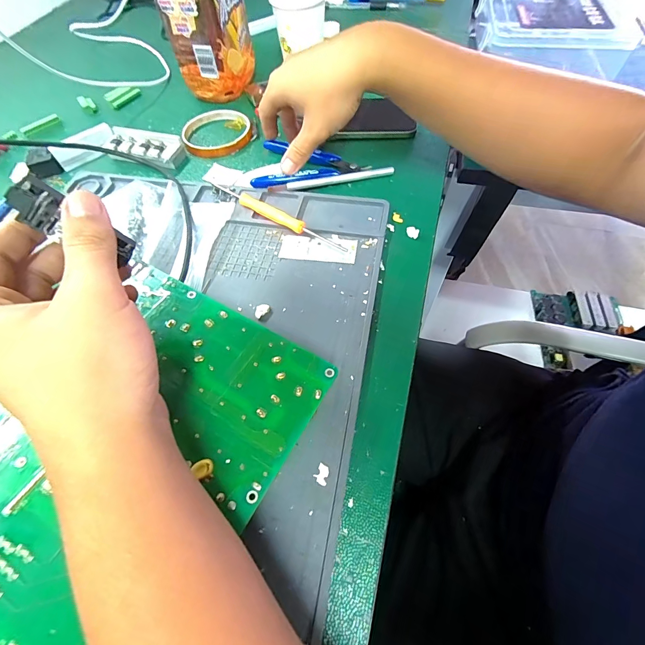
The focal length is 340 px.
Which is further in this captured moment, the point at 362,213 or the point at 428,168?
the point at 428,168

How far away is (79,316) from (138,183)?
11.61 inches

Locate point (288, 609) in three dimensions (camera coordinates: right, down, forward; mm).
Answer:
(-18, 151, 179)

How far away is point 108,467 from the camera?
12.1 centimetres

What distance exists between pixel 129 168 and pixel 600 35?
1.953 feet

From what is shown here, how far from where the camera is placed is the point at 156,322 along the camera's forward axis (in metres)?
0.235

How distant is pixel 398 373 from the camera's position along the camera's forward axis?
0.248m

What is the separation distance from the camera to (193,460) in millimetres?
189

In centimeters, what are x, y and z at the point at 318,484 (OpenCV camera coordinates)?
(-0.3, 10.0, 21.1)

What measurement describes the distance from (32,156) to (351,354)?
0.427 metres

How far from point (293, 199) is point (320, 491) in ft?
0.893

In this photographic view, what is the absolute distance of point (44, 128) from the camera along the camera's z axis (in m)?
0.444

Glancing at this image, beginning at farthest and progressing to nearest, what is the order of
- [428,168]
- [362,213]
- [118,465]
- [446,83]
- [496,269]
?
1. [496,269]
2. [428,168]
3. [362,213]
4. [446,83]
5. [118,465]

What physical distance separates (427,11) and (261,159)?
0.496m

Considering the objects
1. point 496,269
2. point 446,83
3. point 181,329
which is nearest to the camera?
point 181,329

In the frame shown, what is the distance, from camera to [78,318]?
13.1cm

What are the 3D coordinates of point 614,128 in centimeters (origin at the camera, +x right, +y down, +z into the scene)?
(23.1, -15.3, 26.9)

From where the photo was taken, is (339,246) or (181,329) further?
(339,246)

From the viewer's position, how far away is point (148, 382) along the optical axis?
14.3 cm

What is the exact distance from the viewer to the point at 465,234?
443 mm

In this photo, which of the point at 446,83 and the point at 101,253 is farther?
the point at 446,83

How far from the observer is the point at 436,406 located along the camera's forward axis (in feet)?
1.436

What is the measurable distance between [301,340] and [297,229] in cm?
11.2
